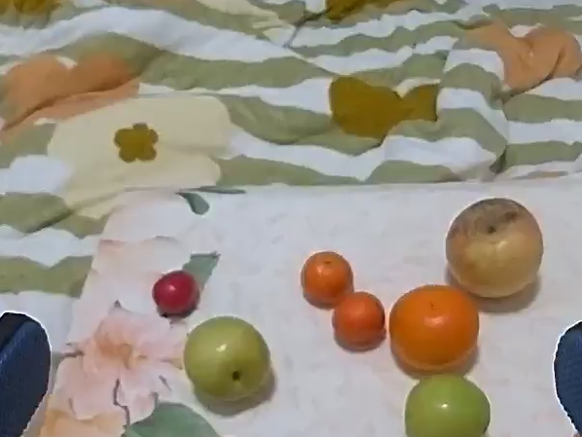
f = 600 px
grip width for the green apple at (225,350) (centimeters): 5.3
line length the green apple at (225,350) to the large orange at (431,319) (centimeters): 12.9
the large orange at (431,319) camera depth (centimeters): 36.0
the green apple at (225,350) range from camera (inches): 13.7
